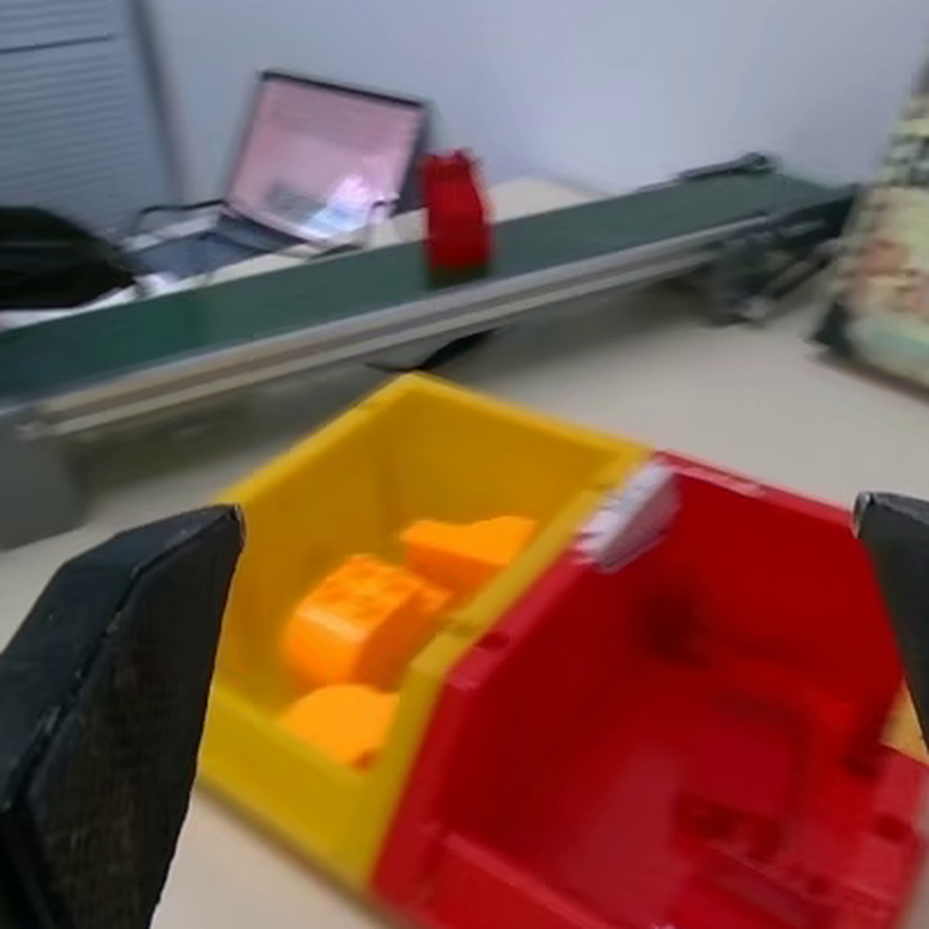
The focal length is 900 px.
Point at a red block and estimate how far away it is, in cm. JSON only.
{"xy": [658, 800], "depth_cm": 28.5}
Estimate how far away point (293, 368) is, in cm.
45.1
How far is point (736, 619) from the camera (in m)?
0.329
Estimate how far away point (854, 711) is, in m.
0.305
